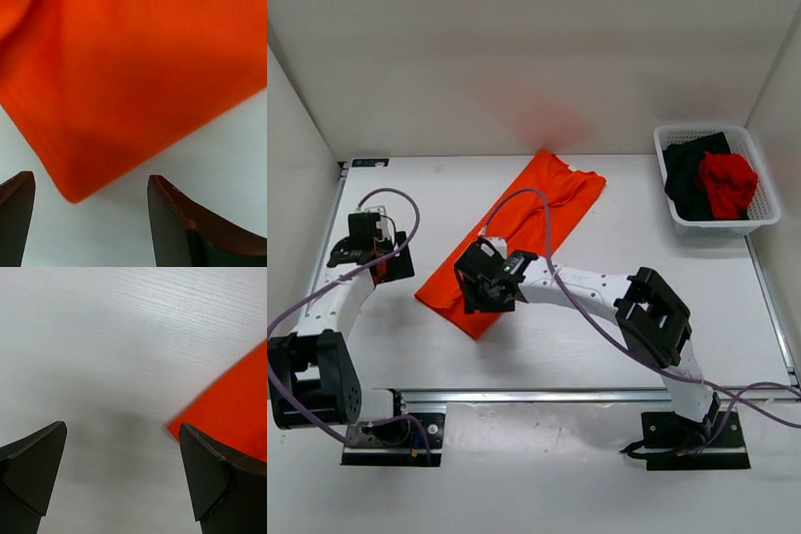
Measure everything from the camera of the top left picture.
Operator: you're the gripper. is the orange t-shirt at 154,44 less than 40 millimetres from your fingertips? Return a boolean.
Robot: false
